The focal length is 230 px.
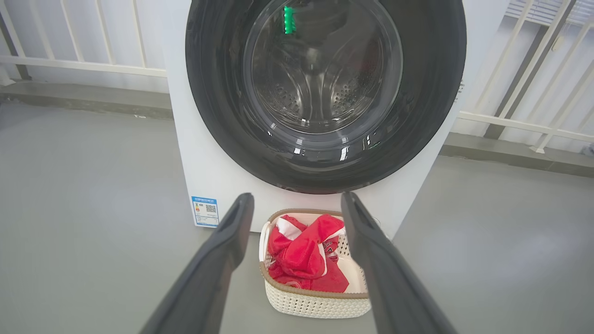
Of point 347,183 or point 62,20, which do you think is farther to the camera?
point 62,20

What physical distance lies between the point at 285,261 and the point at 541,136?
2027 millimetres

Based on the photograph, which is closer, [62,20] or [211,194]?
[211,194]

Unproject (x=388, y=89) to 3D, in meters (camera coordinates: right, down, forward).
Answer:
(0.180, -0.142, 0.445)

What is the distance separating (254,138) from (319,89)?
0.175 metres

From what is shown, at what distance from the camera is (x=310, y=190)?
0.531 meters

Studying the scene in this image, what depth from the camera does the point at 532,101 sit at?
1419 millimetres

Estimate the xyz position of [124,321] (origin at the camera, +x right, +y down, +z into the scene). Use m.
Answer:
(-0.369, 0.342, 0.456)

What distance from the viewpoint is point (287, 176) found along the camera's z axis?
1.701 ft

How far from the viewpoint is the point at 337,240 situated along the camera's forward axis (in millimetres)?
580

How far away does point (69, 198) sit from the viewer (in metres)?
0.732

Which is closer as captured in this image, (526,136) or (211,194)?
(211,194)

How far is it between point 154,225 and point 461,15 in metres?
0.885

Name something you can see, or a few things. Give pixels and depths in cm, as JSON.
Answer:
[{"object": "drum", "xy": [319, 88], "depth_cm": 48.5}]

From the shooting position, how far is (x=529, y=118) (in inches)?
57.68

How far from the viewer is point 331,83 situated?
479 mm

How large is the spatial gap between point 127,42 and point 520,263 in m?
2.018

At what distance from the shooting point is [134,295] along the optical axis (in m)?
0.505
